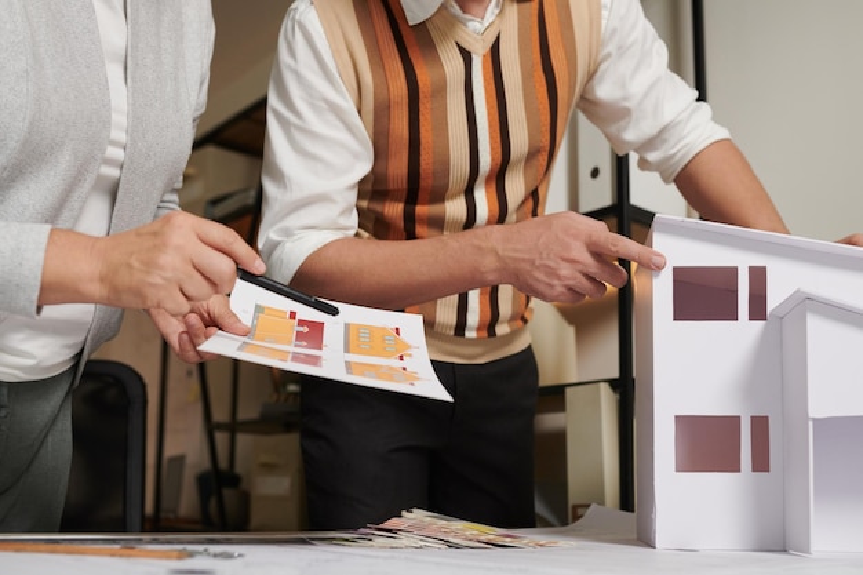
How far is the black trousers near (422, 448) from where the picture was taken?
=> approx. 2.030 meters
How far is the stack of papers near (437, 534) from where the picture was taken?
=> approx. 1.533 meters
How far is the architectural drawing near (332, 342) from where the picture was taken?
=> approx. 1.566 meters
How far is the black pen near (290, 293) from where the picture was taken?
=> approx. 1.659 meters
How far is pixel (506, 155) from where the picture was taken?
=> approx. 2.063 meters
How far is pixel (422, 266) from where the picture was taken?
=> approx. 1.850 meters
